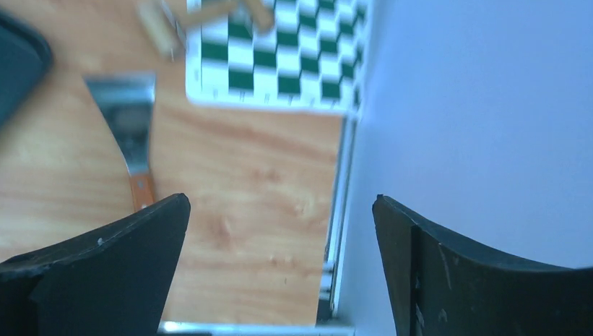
(1) If you measured straight from pixel (387, 100) to pixel (323, 251) with a ruler, what would you get in cm? Digits only.
Solution: 25.5
(2) What is the depth value of pixel (323, 261) in cm? Digits only.
Solution: 47.7
(3) Depth estimate for pixel (387, 100), please. Answer in cm. Digits only.
Solution: 49.0
(4) How far from the camera would you say pixel (414, 284) is in cm? Digits only.
Solution: 10.1
(5) How much extra distance from the camera does pixel (323, 251) have compared with pixel (132, 79) in cm? Digits only.
Solution: 8.3
(6) Estimate the camera's range to pixel (559, 230). Answer in cm. Digits only.
Solution: 25.2
